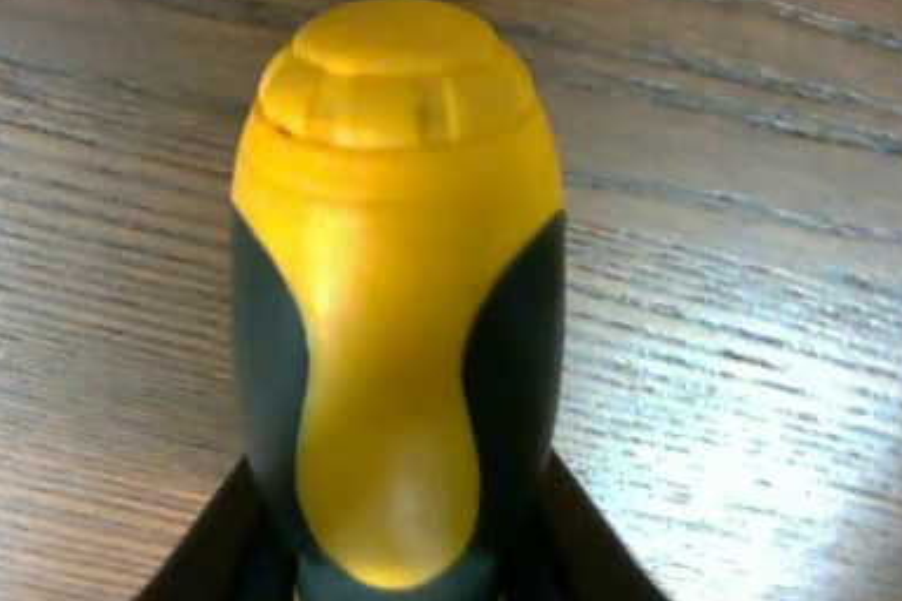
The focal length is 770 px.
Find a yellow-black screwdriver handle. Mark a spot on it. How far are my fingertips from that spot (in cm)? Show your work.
Where the fingertips would meet: at (398, 470), depth ≈ 9.5 cm
Yellow-black screwdriver handle: at (395, 184), depth ≈ 6.0 cm
Ahead = object depth - fingertip depth = 6.0 - 9.5 = -3.5 cm
Right of the fingertips ≈ 0.0 cm
Down from the fingertips ≈ -3.5 cm
Total distance = √(ahead² + right² + down²) = √((-3.5)² + 0.0² + (-3.5)²) = 4.9 cm
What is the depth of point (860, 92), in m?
0.079
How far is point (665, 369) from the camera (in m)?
0.092
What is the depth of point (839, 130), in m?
0.081
